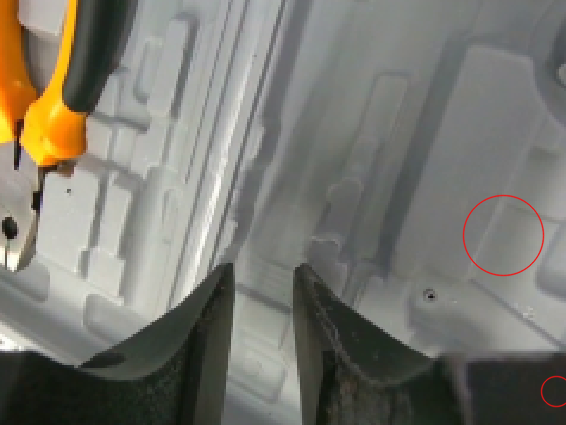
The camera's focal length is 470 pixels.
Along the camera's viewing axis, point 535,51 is 13.2 centimetres out.
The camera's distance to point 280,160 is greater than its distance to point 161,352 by 7.9 centimetres.
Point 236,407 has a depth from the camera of 17.3 centimetres.
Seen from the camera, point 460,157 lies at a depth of 13.7 centimetres.
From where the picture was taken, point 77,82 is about 16.4 centimetres away.
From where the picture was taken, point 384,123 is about 14.3 centimetres away.
